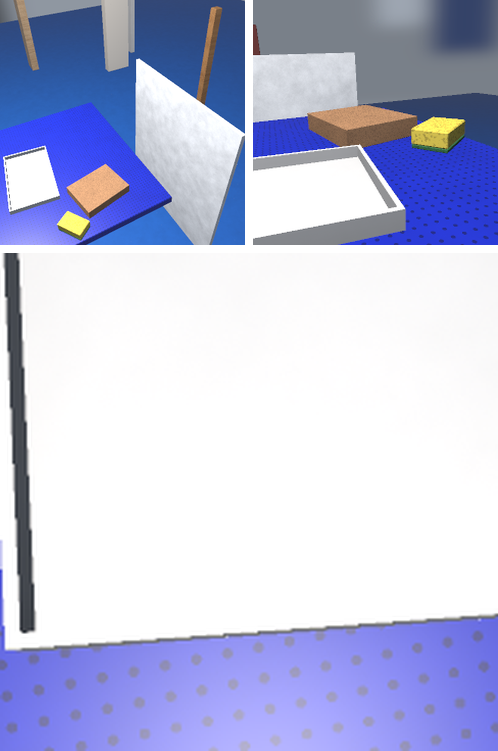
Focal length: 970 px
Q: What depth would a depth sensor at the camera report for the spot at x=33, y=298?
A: Approximately 14.4 inches.
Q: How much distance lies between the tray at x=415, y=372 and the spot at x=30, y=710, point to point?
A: I'd say 7.0 inches.
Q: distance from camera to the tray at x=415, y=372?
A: That's 13.7 inches.
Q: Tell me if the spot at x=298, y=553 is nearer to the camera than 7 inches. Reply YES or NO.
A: NO
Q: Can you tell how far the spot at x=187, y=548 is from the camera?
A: It's about 13.5 inches away.
